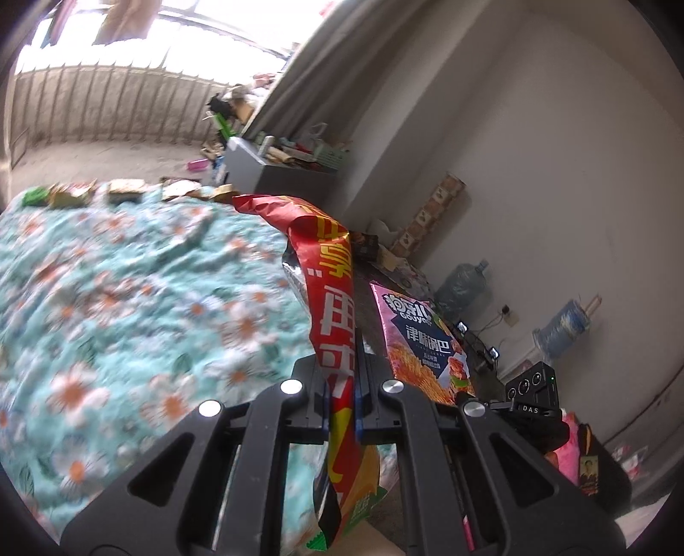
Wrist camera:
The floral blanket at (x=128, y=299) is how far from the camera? Around 0.220 meters
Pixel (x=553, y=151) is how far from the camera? Around 1.273 meters
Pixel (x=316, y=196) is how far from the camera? Around 1.529 meters
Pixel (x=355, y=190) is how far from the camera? Around 1.572 meters
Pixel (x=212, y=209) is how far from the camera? Around 0.411 meters
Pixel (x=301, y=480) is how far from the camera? Around 0.181 meters
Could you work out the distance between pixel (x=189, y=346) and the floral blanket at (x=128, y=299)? Around 0.094 meters
